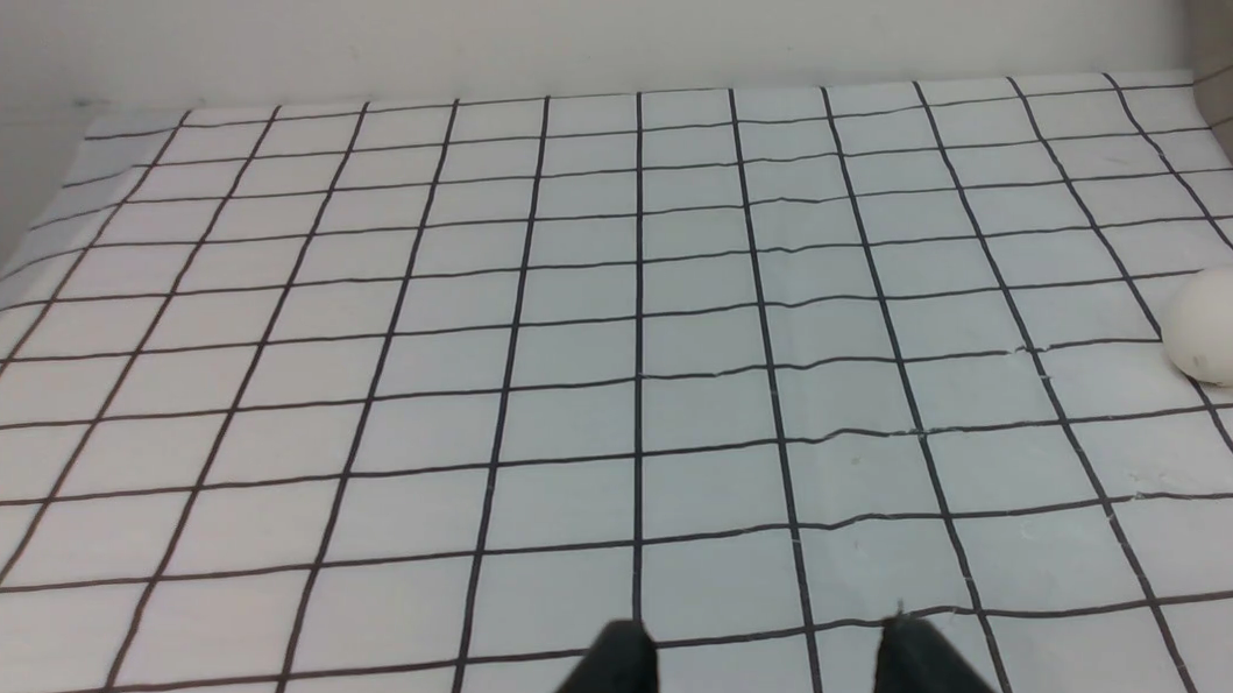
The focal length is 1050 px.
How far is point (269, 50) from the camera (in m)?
0.55
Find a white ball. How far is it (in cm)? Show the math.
Location: (1228, 316)
Edge pixels: (1227, 267), (1227, 384)
Size in pixels = 384 - 267 = 117 px
True size ≈ 3.9 cm
Depth = focal length × true size / size in pixels = 1050 × 3.9 / 117 = 35.0 cm
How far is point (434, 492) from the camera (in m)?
0.34
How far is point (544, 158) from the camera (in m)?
0.51
